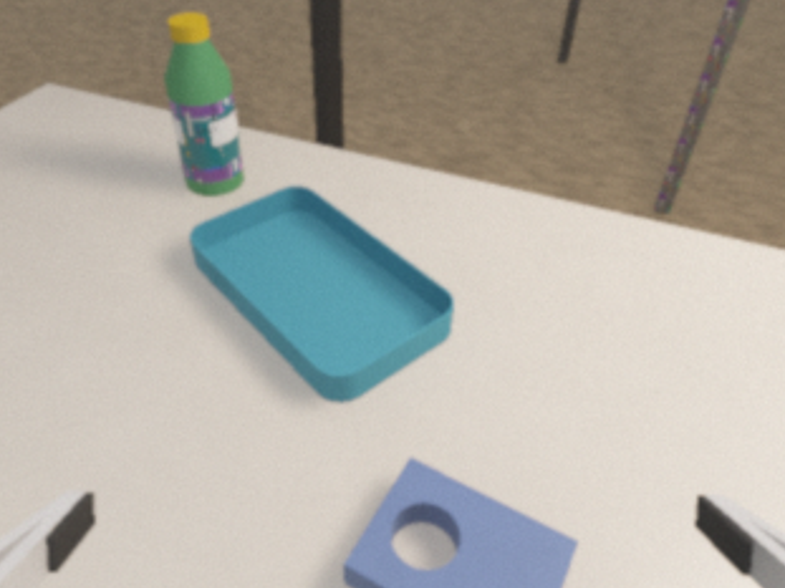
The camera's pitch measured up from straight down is 47°.
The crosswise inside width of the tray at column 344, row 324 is 10.9 cm.
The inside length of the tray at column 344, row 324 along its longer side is 19.2 cm.
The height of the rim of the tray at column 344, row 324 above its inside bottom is 2.4 cm.
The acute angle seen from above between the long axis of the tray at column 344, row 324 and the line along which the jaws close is 51°.
